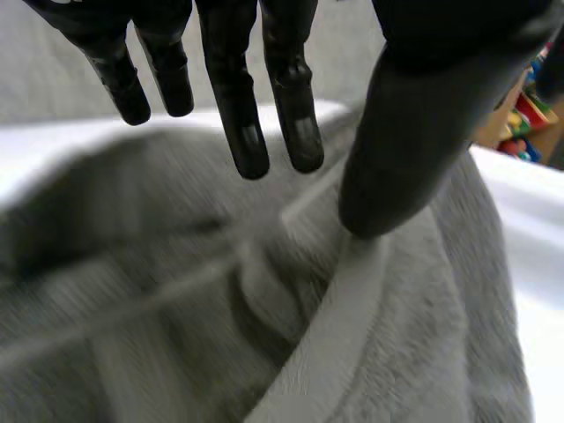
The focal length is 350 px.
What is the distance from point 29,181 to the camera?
434mm

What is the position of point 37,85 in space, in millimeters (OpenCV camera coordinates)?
(-397, -208, 554)

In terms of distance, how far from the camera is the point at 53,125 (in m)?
0.579

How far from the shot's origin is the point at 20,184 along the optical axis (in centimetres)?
42.5

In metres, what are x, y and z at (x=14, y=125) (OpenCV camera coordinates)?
(-0.435, -0.144, 0.556)

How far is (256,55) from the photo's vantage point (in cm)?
78.4

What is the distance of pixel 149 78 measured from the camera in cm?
65.9

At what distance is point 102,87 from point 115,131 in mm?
93

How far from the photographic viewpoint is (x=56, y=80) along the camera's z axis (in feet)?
1.862

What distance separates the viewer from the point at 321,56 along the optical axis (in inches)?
35.56

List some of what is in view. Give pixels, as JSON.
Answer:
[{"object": "pale band", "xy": [348, 308]}]

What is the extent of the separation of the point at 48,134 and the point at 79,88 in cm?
10.2

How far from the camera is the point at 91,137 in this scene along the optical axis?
56.1 cm
